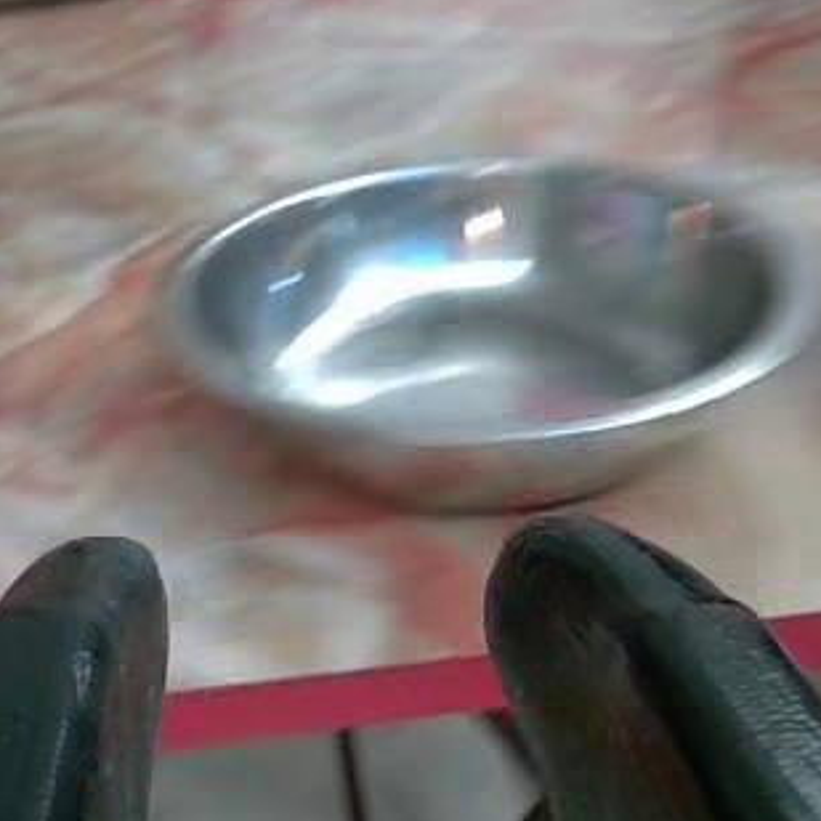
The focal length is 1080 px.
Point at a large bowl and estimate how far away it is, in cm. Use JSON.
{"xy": [498, 325], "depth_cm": 33.2}
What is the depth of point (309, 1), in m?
0.842
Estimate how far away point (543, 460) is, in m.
0.242
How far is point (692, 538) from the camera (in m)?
0.255
